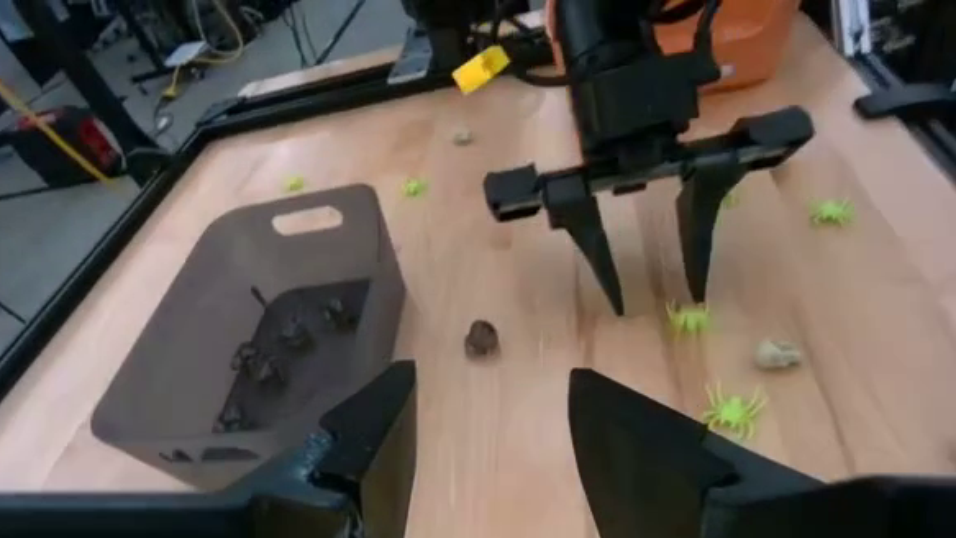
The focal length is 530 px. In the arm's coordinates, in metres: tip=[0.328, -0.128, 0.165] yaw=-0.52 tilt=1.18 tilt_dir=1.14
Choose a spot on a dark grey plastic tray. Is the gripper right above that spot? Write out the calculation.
Dark grey plastic tray: at (205, 343)
Spot straight below the gripper: below the image
Gap right in the image ~ -0.210 m
Gap up in the image ~ 0.182 m
Image right, in the arm's axes = (cos(yaw), sin(yaw)) = (cos(-0.52), sin(-0.52)) = (0.868, -0.497)
Image up, in the arm's axes = (-sin(yaw), cos(yaw)) = (0.497, 0.868)
Move = gap right * image right + gap up * image up = -0.210 * (0.868, -0.497) + 0.182 * (0.497, 0.868) = (-0.092, 0.262) m
Goal = tip + move = (0.328, -0.128) + (-0.092, 0.262) = (0.236, 0.134) m
Distance to move = sqrt((-0.092)**2 + 0.262**2) = 0.278 m
Lined up (within 0.02 m)? 0.278 >= 0.02, so no
